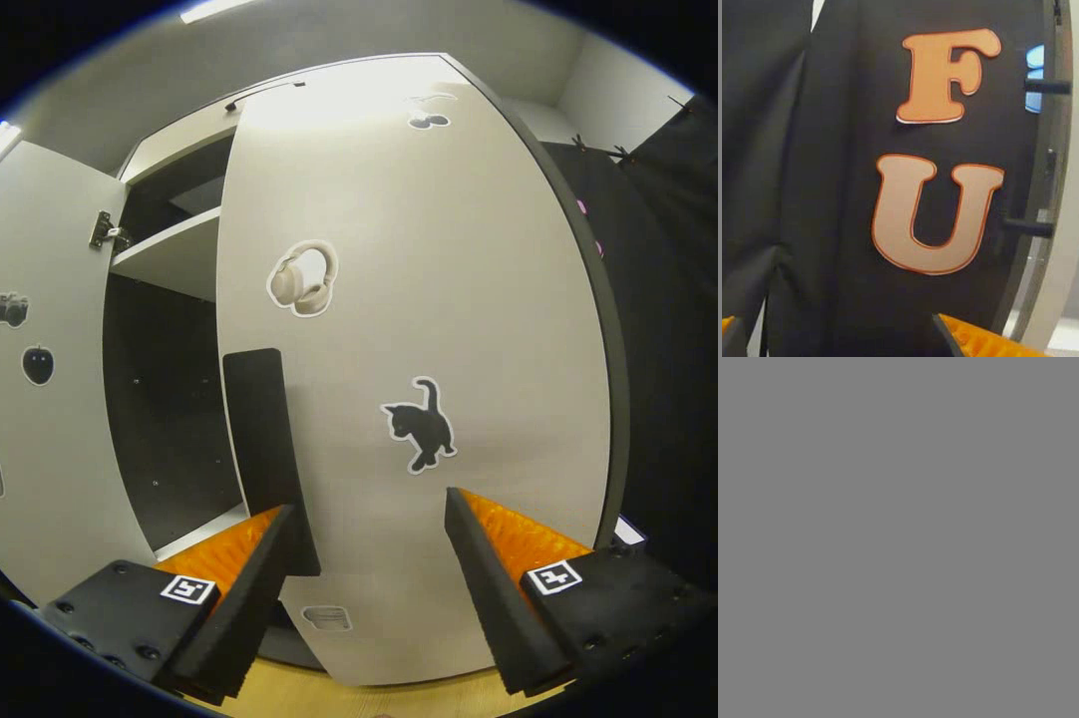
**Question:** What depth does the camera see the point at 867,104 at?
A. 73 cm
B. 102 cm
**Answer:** B

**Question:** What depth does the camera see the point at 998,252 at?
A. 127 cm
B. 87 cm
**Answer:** B

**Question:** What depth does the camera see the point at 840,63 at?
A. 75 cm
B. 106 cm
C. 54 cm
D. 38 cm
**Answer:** B

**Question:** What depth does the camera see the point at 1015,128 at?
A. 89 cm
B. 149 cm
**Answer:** A

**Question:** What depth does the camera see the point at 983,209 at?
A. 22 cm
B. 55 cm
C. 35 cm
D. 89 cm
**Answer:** D

